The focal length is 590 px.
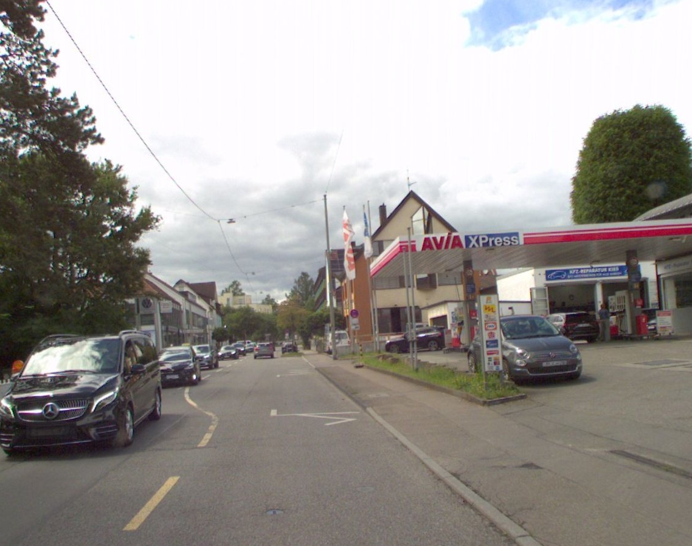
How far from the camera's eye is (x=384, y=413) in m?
11.4

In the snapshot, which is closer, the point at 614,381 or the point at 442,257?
the point at 614,381

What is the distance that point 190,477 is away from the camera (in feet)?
21.9

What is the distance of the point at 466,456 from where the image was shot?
24.0ft

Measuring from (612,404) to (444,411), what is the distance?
2820 mm

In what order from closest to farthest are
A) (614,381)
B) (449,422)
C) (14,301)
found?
(449,422), (614,381), (14,301)

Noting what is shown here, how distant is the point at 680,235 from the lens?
76.6ft

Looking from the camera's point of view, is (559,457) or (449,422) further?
(449,422)

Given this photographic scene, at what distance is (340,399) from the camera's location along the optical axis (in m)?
15.2

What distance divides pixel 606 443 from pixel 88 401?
23.6 ft

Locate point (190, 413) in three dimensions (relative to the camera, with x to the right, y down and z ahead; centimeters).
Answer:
(-363, 319, 1302)

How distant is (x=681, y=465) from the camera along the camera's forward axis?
6140 mm

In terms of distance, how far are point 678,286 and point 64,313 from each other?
30263 mm

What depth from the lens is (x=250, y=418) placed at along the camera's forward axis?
38.5ft

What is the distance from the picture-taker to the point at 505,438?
8322 millimetres

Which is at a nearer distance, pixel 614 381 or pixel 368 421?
pixel 368 421

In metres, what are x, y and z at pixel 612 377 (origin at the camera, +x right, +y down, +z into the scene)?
(5.57, 2.23, 12.76)

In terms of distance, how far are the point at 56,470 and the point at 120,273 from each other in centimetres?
2527

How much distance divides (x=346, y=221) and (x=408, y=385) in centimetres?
2374

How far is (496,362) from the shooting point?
12.2m

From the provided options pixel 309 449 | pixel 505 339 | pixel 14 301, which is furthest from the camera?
pixel 14 301

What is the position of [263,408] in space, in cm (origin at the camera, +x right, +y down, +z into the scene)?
(-200, 316, 1351)

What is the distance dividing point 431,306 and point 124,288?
72.2 ft
